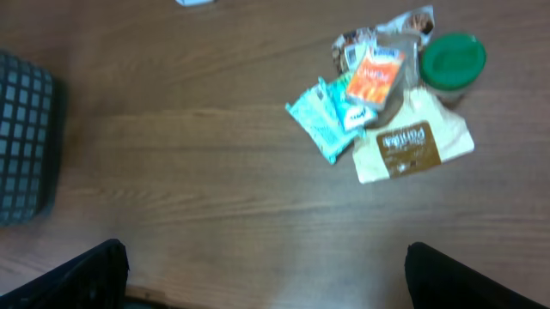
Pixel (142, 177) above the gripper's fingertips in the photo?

yes

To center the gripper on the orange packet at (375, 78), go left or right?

right

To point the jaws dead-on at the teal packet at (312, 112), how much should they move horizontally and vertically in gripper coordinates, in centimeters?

right: 6.0 centimeters; down: 5.1 centimeters

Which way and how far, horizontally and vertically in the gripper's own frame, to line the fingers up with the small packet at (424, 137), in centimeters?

right: 19.5 centimeters; down: 5.9 centimeters

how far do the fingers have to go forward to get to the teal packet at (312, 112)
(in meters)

0.353 meters

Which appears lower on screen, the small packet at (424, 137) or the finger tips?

the finger tips

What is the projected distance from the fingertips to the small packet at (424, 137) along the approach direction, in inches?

10.4 inches

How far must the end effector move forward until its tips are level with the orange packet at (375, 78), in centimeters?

28.4 centimeters

